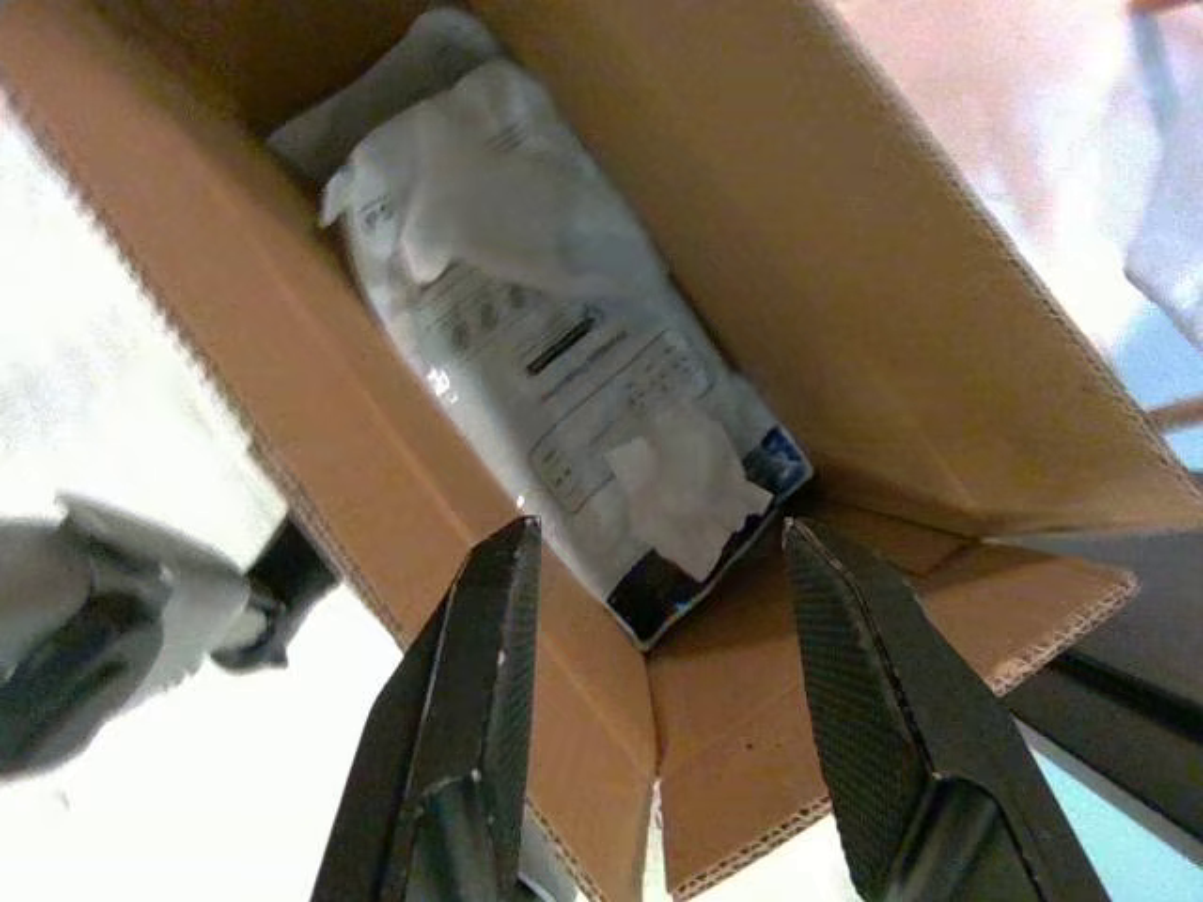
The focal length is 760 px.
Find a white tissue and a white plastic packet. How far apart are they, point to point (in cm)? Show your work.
White tissue: pixel (679, 474), depth: about 41.4 cm
White plastic packet: pixel (519, 290), depth: about 40.9 cm
Difference in the image plane: about 13.1 cm
Depth difference = 41.4 - 40.9 = 0.5 cm
Straight-line distance = sqrt(difference in the image plane^2 + depth difference^2) = sqrt(13.1^2 + 0.5^2) = 13.1 cm
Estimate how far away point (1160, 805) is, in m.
0.278
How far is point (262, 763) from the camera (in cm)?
60.0
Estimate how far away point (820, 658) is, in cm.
9.6
